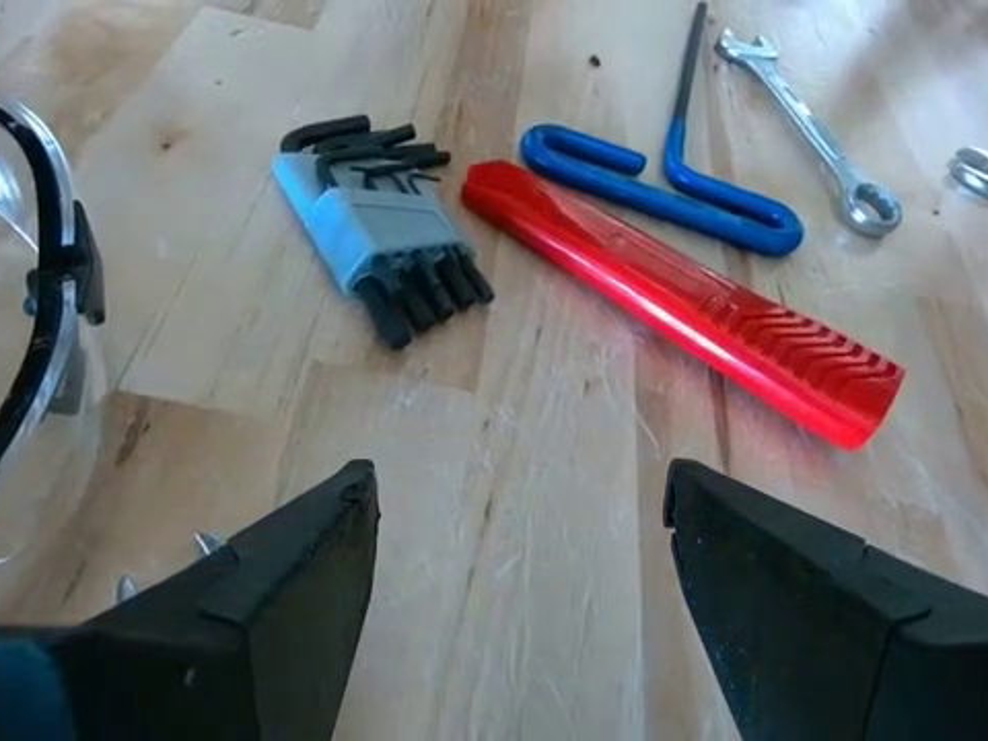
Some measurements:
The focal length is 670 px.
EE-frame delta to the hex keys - left: 1.4 inches, up: 1.2 inches, forward: 3.6 inches
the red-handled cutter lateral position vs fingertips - right: 2.0 inches
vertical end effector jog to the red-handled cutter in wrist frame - up: 0.3 inches
